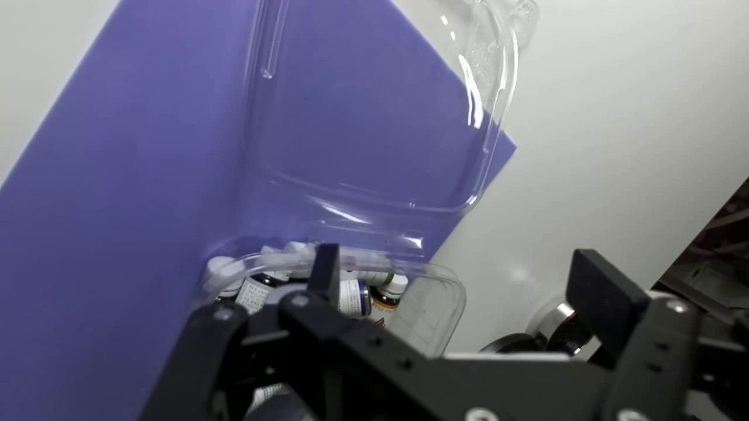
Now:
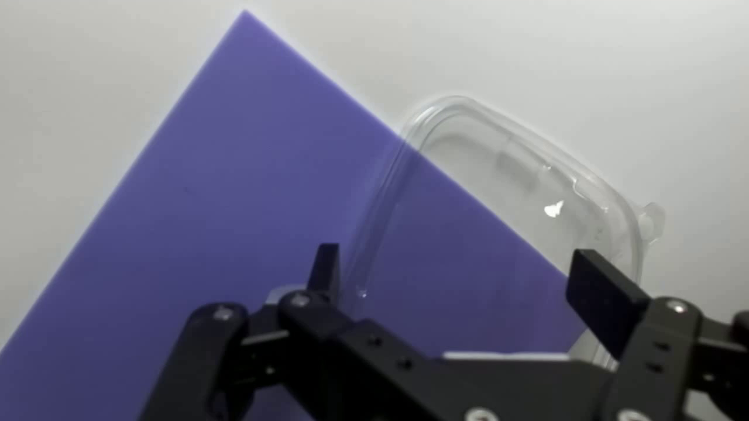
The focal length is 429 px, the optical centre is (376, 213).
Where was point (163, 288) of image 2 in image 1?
[175, 68]
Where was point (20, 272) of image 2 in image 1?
[68, 34]
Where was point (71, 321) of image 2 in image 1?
[106, 85]
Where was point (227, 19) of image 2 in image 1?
out of view
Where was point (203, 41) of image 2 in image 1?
out of view
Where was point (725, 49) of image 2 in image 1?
out of view
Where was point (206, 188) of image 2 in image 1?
out of view
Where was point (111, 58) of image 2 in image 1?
out of view
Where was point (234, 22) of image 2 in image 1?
out of view
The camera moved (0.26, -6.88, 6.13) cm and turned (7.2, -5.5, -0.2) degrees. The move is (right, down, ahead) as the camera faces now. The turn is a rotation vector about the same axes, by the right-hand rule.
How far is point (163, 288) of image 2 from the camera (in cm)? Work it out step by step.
Same point in image 1: (175, 68)
Lens distortion: small
Corrected for the turn = (175, 68) rotated by (-7.2, 5.5, 0.2) degrees = (229, 130)
Shift in y = 130 - 288 = -158 px
Pixels from centre = 130 - 213 = -83 px
Depth = (focal length × move down - pixels from centre × move ahead) / shift = (429 × (-6.88) - (-83) × 6.13) / (-158) = (-2951.52 - (-508.79)) / (-158) = -2442.73 / (-158) = 15.5 cm
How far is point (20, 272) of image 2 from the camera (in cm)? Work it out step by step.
Same point in image 1: (68, 34)
Lens distortion: small
Corrected for the turn = (68, 34) rotated by (-7.2, 5.5, 0.2) degrees = (138, 102)
Shift in y = 102 - 272 = -170 px
Pixels from centre = 102 - 213 = -111 px
Depth = (focal length × move down - pixels from centre × move ahead) / shift = (429 × (-6.88) - (-111) × 6.13) / (-170) = (-2951.52 - (-680.43)) / (-170) = -2271.09 / (-170) = 13.4 cm
